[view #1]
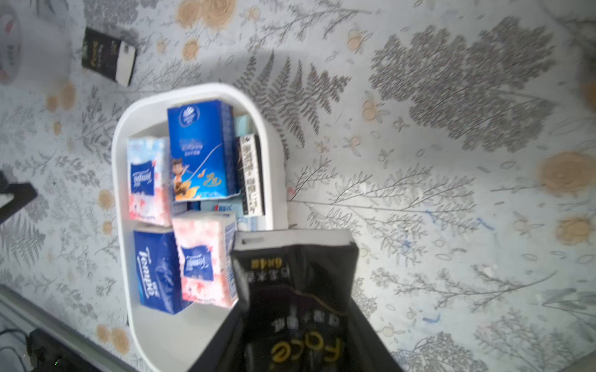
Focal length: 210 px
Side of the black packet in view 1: left.
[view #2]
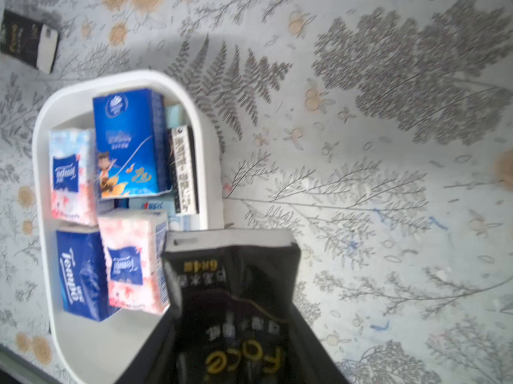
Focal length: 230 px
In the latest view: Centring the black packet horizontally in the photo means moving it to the right.
